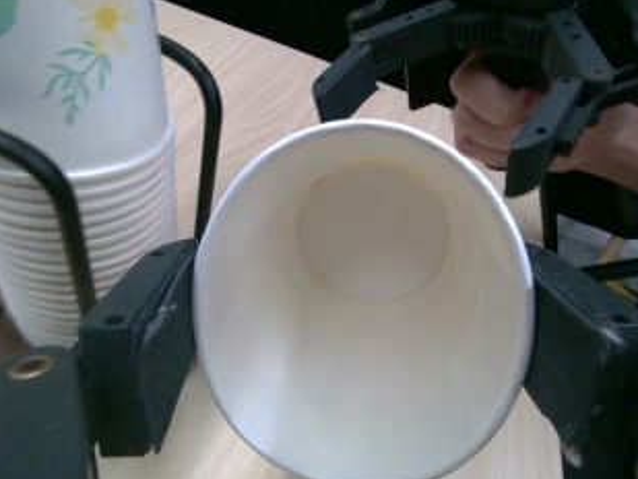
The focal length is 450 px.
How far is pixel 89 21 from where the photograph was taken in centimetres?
10.8

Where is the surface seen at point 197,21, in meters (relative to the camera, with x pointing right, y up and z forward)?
(-0.147, 0.261, 0.530)

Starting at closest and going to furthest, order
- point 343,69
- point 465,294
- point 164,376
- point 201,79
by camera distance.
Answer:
point 164,376
point 465,294
point 201,79
point 343,69

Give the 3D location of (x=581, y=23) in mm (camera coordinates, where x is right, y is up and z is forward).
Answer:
(101, 83, 176)

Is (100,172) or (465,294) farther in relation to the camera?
(100,172)

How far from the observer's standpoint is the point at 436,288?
110 millimetres

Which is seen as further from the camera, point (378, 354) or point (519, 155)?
point (519, 155)

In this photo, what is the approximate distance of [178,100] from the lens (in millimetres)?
392

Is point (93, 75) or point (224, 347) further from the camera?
point (93, 75)

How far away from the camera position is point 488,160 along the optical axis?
0.821 ft

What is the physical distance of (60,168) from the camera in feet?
0.372

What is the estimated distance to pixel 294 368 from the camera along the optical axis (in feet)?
0.323

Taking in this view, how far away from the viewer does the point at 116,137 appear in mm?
130

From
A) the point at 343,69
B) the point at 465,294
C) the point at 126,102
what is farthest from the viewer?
the point at 343,69

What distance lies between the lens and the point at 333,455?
88mm

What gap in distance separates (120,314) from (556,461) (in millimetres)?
243

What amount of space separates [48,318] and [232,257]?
122mm

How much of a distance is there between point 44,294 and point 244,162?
210mm

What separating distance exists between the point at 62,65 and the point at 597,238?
1.881 meters

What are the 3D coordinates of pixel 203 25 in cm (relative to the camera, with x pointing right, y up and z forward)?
(-13.8, 25.4, 52.5)

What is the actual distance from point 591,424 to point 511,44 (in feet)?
0.588

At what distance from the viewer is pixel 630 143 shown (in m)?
0.283

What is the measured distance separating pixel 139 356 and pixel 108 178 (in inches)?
3.38
